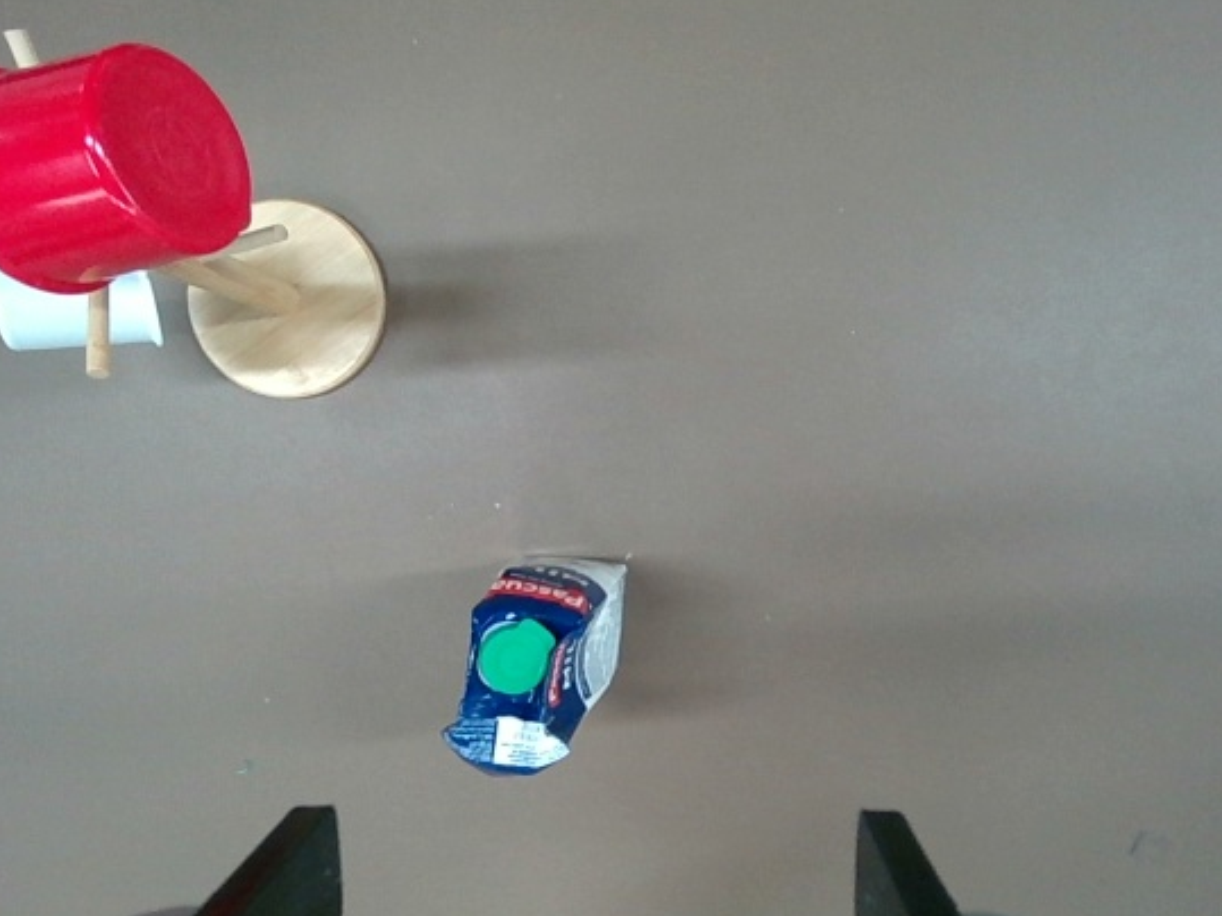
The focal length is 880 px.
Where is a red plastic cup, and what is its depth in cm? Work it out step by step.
Location: (94, 168)
Edge pixels: (69, 60), (105, 282)
Span in pixels = √((105 - 69)² + (282 - 60)²) = 225 px
Actual span ≈ 7.3 cm
Depth = focal length · actual span / span in pixels = 880 · 7.3 / 225 = 28.6 cm
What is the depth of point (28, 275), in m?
0.30
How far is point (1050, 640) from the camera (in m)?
0.60
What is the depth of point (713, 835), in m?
0.62
